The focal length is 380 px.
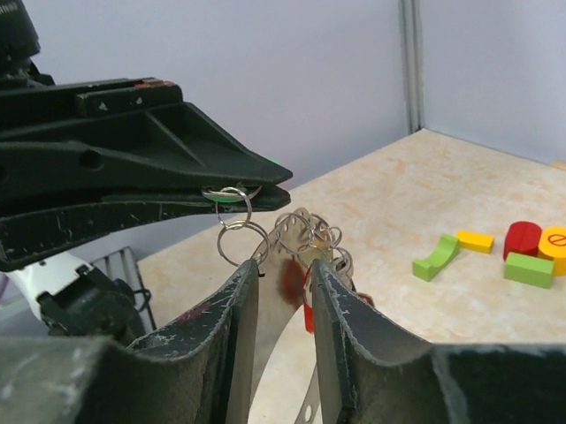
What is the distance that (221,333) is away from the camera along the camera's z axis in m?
0.080

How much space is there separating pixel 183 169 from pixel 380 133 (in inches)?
32.86

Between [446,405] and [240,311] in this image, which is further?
[240,311]

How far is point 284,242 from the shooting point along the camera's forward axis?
18.0 cm

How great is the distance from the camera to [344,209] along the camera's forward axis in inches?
27.43

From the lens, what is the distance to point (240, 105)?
2.447 feet

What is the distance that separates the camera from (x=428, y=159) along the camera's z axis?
2.556 feet

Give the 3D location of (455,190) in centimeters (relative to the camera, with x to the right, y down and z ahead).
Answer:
(30.6, -3.8, 66.5)

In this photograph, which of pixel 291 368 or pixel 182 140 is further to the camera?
pixel 291 368

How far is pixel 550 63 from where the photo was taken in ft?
2.030

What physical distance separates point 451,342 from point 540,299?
0.123 meters

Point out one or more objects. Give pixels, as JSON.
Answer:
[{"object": "red tag", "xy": [307, 311]}]

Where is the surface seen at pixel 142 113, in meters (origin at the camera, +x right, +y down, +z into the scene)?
(-0.067, -0.047, 0.184)

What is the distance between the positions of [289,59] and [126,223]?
664 millimetres

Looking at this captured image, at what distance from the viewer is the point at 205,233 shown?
73.7cm

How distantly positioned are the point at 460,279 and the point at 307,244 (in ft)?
1.278

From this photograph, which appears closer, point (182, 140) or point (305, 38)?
point (182, 140)

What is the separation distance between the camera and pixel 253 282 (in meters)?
0.118
